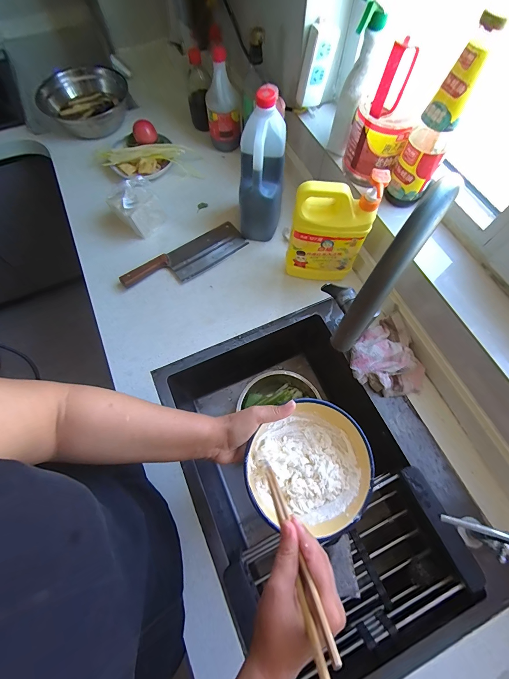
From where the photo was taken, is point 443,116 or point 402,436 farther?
point 402,436

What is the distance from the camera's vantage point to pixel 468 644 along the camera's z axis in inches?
17.65

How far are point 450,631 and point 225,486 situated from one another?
450 millimetres

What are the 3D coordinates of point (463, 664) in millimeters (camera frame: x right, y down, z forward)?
(310, 483, 442)

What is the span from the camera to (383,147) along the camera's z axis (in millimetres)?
533

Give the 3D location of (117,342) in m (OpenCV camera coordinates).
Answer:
(-0.291, 0.007, 0.632)

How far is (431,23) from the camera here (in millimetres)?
618

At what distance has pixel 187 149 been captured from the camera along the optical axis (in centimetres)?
84.3

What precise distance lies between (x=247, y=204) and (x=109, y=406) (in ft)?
1.70

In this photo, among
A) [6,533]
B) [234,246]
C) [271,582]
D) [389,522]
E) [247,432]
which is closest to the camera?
[6,533]

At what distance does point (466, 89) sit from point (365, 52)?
0.21 m

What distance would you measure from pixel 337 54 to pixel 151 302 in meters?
0.66

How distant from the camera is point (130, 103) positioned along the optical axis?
105.5 centimetres

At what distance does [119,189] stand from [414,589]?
1024 mm

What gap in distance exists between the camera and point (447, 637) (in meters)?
0.45

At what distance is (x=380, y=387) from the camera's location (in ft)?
1.88

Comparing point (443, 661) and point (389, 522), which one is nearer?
point (443, 661)

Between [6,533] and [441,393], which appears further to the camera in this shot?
[441,393]

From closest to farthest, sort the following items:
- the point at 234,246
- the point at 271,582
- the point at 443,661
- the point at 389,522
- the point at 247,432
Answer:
1. the point at 271,582
2. the point at 247,432
3. the point at 443,661
4. the point at 389,522
5. the point at 234,246

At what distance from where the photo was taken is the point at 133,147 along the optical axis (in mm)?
848

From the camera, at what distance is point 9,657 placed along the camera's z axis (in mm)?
164

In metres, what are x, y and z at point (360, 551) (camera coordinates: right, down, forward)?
(0.199, 0.395, 0.555)

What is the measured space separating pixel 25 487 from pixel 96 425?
0.12 meters
